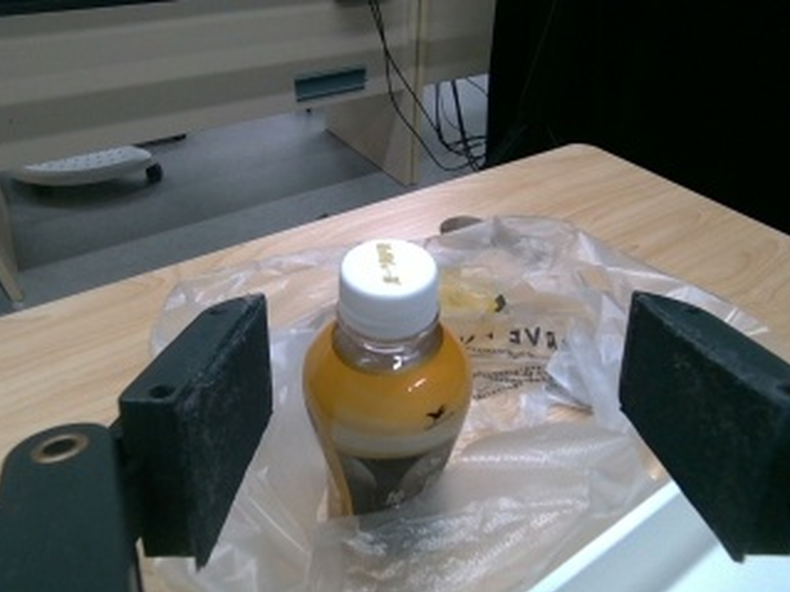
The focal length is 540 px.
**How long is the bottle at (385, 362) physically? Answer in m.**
0.084 meters

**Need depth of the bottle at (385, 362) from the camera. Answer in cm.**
16.4 centimeters

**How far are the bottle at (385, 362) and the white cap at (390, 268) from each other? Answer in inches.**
1.1 inches

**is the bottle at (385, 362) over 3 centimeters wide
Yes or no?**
yes

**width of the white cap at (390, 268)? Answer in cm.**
2.8 centimeters

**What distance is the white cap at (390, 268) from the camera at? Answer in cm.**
15.9 centimeters

